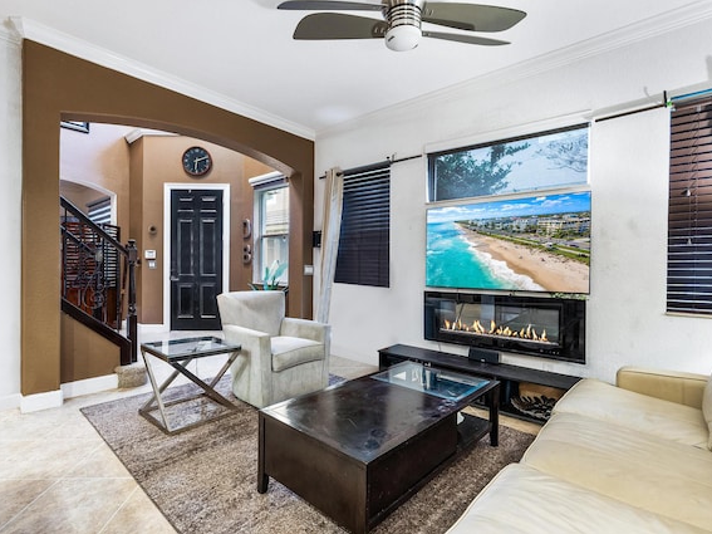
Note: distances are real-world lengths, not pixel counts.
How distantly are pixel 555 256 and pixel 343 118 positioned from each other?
2720 mm

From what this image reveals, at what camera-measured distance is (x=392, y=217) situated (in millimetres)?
3973

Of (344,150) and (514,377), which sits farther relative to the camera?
(344,150)

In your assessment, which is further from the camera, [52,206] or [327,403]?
[52,206]

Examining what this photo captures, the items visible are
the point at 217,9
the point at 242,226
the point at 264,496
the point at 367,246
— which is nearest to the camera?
the point at 264,496

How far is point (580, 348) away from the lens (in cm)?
284

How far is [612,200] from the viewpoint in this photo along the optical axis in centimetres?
274

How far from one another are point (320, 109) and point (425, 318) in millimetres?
2502

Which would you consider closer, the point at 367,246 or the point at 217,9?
the point at 217,9

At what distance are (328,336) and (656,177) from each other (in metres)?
2.65

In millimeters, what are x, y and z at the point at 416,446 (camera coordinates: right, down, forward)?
(274, 828, 1716)

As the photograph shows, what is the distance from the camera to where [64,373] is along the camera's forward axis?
297cm

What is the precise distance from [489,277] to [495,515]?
7.85 ft

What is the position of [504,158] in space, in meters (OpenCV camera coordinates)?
(1.27, -0.93, 3.25)

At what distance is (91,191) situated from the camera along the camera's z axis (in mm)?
7193

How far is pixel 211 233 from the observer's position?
6.07m

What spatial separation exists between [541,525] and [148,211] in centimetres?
648

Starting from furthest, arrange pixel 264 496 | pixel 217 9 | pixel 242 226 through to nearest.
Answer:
1. pixel 242 226
2. pixel 217 9
3. pixel 264 496

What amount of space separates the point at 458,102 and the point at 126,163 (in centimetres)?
570

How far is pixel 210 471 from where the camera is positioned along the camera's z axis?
1962 millimetres

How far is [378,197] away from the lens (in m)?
4.12

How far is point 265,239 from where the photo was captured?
20.0ft

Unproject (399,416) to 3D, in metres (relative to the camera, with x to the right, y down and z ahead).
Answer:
(0.21, 0.73, 1.82)
